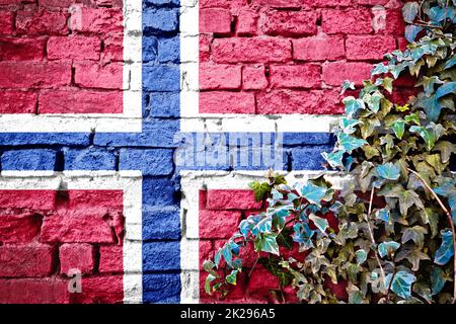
Find the distance between the red brick @ column 299, row 102 and the ivy leaf @ column 402, row 197. No need to be exact. 0.4 m.
what depth is the green ivy leaf @ column 445, row 248 at
No need to be exact. 1.4 m.
What's the as-the-crow-flies distance from the ivy stem @ column 372, row 234 to the green ivy leaf @ column 445, row 248? No need to be exact. 0.2 m.
Tell me the distance from the viewpoint to point column 181, row 255. No need to be exact. 1.4 m.
Judging from the image, how far is point column 300, row 249 from point column 151, row 210? No need to be exact. 0.4 m.
Is the gap between the camera and the red brick @ column 299, row 102 smaller than 0.6 m? (yes/no) No.
What's the depth to the ivy stem @ column 372, row 234? No need to be exact. 1.4 m.
How far does the camera sit from point column 14, row 137? No need to be exact. 1.4 m.
